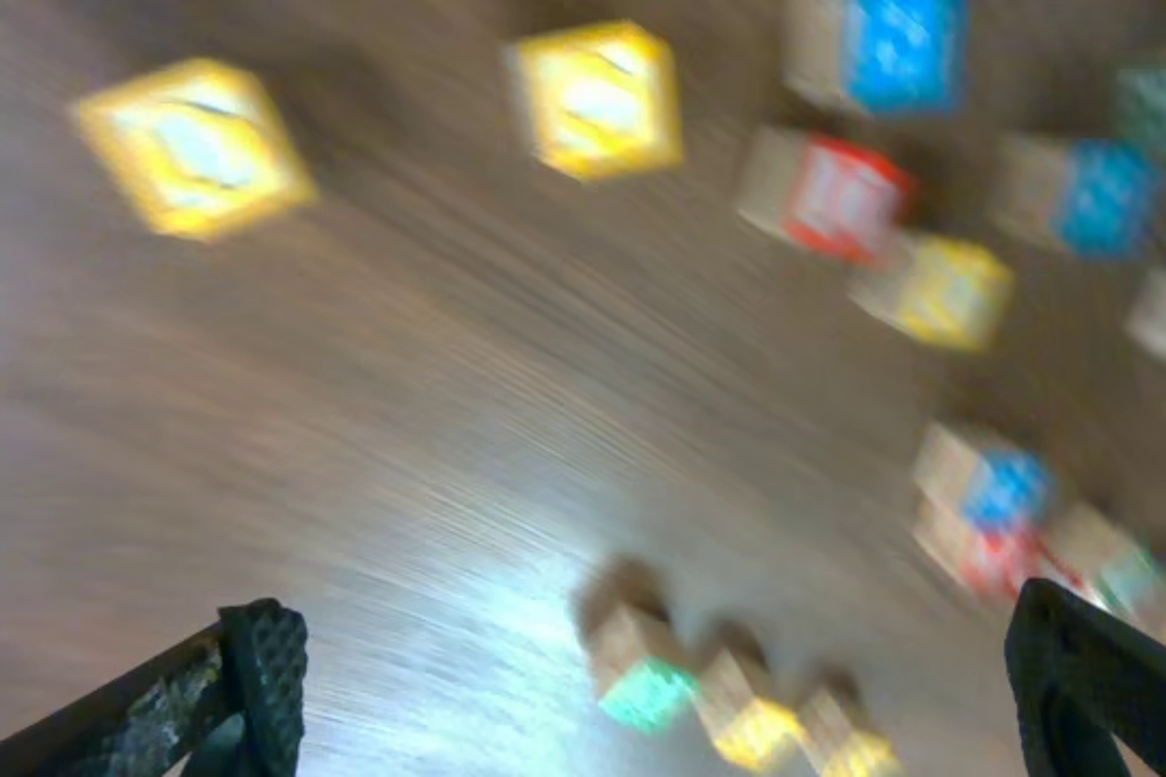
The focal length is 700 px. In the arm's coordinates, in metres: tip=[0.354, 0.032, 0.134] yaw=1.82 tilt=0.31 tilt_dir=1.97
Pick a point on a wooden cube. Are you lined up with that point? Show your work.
Wooden cube: at (184, 132)
Where the gripper would land: (492, 318)
Gap right in the image: about -0.069 m
Gap up in the image: about 0.059 m
Image right, in the arm's axes = (cos(yaw), sin(yaw)) = (cos(1.82), sin(1.82)) = (-0.247, 0.969)
Image up, in the arm's axes = (-sin(yaw), cos(yaw)) = (-0.969, -0.247)
Move = gap right * image right + gap up * image up = -0.069 * (-0.247, 0.969) + 0.059 * (-0.969, -0.247) = (-0.040, -0.081) m
Target = tip + move = (0.354, 0.032) + (-0.040, -0.081) = (0.314, -0.049) m
Length of the move = sqrt((-0.040)^2 + (-0.081)^2) = 0.090 m
Lined up (within 0.02 m)? 0.090 >= 0.02, so no
